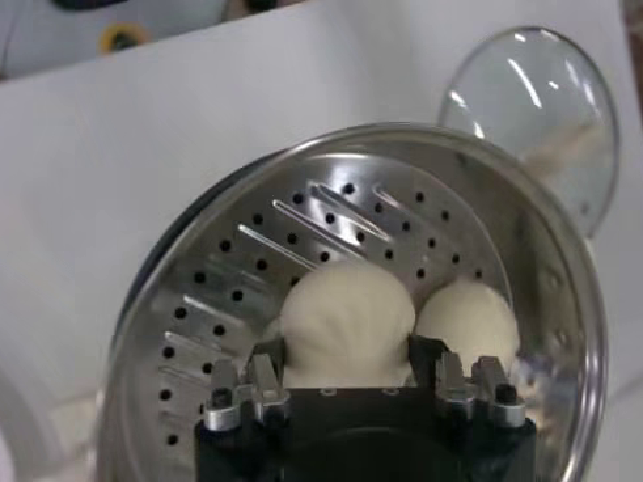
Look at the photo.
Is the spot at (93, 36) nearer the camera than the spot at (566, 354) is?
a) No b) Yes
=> a) No
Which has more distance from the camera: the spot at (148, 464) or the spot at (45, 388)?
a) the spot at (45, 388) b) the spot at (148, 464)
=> a) the spot at (45, 388)
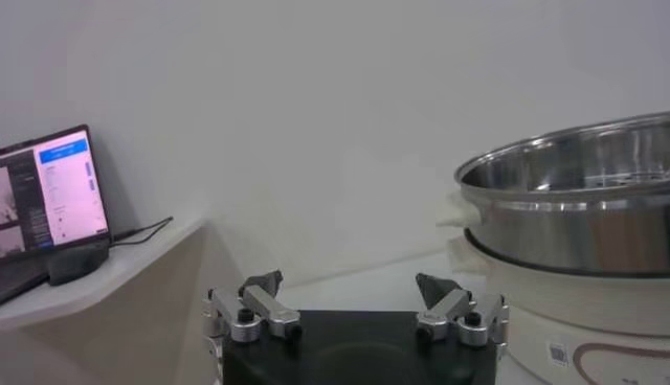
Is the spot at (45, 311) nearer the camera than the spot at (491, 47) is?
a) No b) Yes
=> b) Yes
